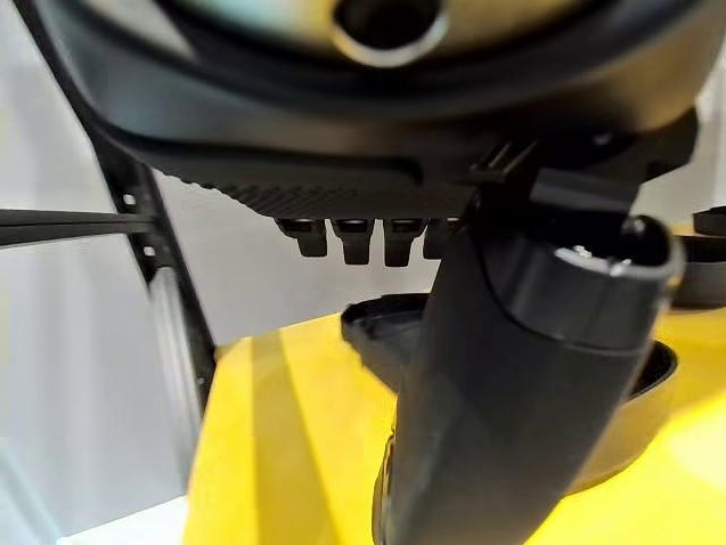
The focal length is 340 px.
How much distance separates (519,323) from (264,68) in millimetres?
52

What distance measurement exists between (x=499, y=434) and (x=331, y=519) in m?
0.10

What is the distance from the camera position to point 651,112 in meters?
0.05

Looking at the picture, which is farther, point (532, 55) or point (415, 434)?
point (415, 434)

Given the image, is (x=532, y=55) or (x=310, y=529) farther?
(x=310, y=529)

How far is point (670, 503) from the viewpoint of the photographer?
0.11 m

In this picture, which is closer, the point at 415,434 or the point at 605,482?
the point at 415,434

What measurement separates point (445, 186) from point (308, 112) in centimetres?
2.6

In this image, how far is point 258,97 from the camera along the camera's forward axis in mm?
50

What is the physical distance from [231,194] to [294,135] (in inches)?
1.13

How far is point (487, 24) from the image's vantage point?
4.2 centimetres

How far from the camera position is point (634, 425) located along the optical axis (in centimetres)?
12.3

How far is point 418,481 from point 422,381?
2.3 centimetres

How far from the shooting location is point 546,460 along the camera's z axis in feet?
0.20

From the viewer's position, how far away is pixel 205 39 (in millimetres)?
46

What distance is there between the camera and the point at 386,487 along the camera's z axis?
8.8 centimetres

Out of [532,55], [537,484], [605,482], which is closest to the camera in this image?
[532,55]

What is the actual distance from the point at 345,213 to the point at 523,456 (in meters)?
0.07

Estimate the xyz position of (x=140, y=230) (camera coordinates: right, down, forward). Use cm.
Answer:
(-31.2, -5.8, 50.7)

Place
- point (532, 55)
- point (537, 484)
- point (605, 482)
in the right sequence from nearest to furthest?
point (532, 55) < point (537, 484) < point (605, 482)

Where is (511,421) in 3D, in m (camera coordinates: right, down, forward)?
(0.027, 0.027, 0.060)

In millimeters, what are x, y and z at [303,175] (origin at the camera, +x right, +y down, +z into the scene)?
(-10, -17, 61)

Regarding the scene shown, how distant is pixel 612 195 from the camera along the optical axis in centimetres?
5.1
